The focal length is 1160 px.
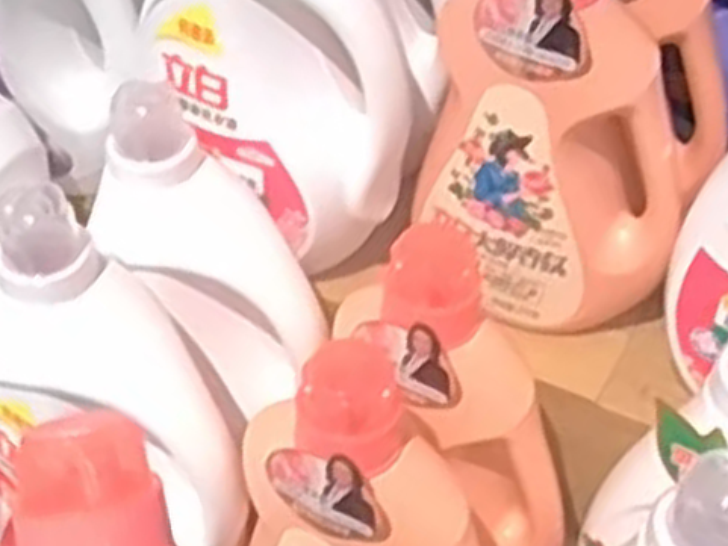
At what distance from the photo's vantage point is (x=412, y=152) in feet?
2.866

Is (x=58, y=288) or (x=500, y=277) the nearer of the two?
(x=58, y=288)

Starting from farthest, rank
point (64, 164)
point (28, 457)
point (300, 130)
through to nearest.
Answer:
1. point (64, 164)
2. point (300, 130)
3. point (28, 457)

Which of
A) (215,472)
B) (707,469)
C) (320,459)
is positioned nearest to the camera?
(707,469)

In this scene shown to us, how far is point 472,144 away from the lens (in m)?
0.797

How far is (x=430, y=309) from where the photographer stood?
712 millimetres

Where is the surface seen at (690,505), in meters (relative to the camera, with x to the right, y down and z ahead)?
(0.152, 0.109, 0.559)

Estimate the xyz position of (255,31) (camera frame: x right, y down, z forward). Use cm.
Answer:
(-7.3, -16.2, 78.0)

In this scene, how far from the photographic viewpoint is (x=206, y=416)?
72.6 centimetres

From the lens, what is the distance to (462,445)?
2.464ft

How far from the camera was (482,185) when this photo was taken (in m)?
0.809

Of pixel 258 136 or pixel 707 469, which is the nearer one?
pixel 707 469

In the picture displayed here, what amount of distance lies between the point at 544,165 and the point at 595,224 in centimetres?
6.8

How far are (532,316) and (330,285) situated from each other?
0.505 feet

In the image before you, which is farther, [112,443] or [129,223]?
[129,223]

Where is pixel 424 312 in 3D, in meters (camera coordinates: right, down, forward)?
(0.036, 0.024, 0.712)

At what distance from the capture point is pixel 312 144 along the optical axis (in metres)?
0.809

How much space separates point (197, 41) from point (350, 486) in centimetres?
33.7

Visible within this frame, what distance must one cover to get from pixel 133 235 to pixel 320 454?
0.769ft

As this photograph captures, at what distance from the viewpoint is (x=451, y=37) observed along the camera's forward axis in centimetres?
79.4

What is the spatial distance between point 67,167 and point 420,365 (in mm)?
401

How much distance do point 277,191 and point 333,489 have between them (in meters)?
0.268

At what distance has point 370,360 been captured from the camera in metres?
0.627
